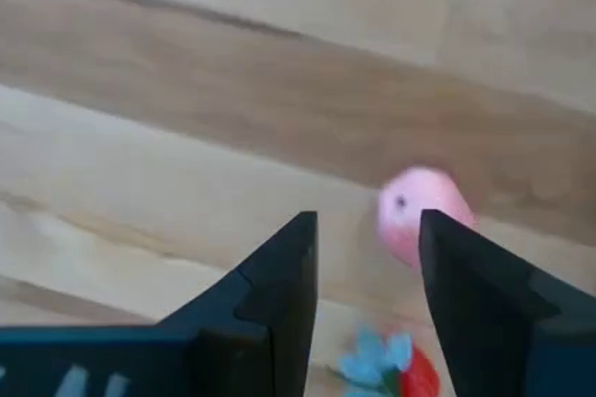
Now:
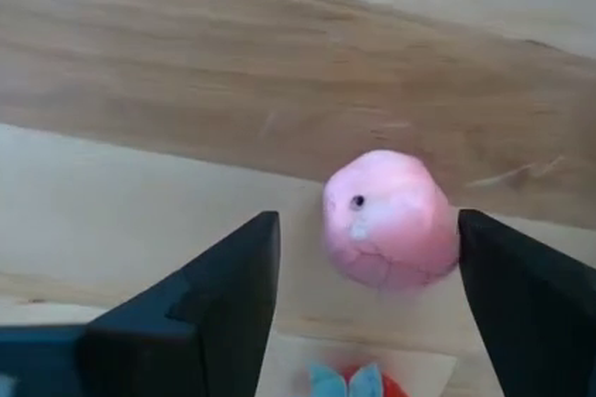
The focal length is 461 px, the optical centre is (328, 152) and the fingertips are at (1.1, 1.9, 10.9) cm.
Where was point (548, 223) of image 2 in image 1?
[551, 237]
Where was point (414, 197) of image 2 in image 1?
[439, 200]
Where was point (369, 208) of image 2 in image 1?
[409, 209]
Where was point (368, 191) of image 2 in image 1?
[408, 196]
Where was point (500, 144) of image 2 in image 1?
[513, 170]
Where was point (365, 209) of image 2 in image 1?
[405, 210]
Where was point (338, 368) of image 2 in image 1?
[378, 331]
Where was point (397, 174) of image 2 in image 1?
[431, 185]
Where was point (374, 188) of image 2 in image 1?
[413, 195]
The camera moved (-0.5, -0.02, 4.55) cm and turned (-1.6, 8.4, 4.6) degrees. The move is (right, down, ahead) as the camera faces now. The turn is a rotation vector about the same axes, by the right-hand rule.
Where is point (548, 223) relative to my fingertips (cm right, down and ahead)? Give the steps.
Match in image 1: (551, 237)
Lens distortion: small
Corrected for the turn = (551, 237) rotated by (1.6, -8.4, -4.6) degrees = (477, 205)
Disparity in x = 477 - 548 = -71 px
Pixels from centre = 477 - 328 = 149 px
Depth = (focal length * move right - pixels from centre * move ahead) / disparity = (461 * (-0.5) - 149 * 4.55) / (-71) = (-230.5 - 677.95) / (-71) = -908.45 / (-71) = 12.8 cm
Right of the camera = (x - centre x) * depth / focal length = (548 - 328) * 12.8 / 461 = 6.1 cm
Down from the camera = (y - centre y) * depth / focal length = (223 - 152) * 12.8 / 461 = 2.0 cm
From the fingertips = (right, down, depth) - fingertips = (6.1, 2.0, 12.8) - (1.1, 1.9, 10.9) = (5.0, 0.1, 1.9) cm
Would the fingertips close on that exact spot? no
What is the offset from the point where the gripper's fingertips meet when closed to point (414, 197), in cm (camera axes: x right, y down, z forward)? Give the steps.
Match in image 1: (439, 200)
Lens distortion: small
Corrected for the turn = (439, 200) rotated by (1.6, -8.4, -4.6) degrees = (372, 180)
Disparity in x = 372 - 414 = -42 px
Pixels from centre = 372 - 328 = 44 px
Depth = (focal length * move right - pixels from centre * move ahead) / disparity = (461 * (-0.5) - 44 * 4.55) / (-42) = (-230.5 - 200.2) / (-42) = -430.7 / (-42) = 10.3 cm
Right of the camera = (x - centre x) * depth / focal length = (414 - 328) * 10.3 / 461 = 1.9 cm
Down from the camera = (y - centre y) * depth / focal length = (197 - 152) * 10.3 / 461 = 1.0 cm
From the fingertips = (right, down, depth) - fingertips = (1.9, 1.0, 10.3) - (1.1, 1.9, 10.9) = (0.8, -0.9, -0.6) cm
Would the fingertips close on that exact spot? maybe
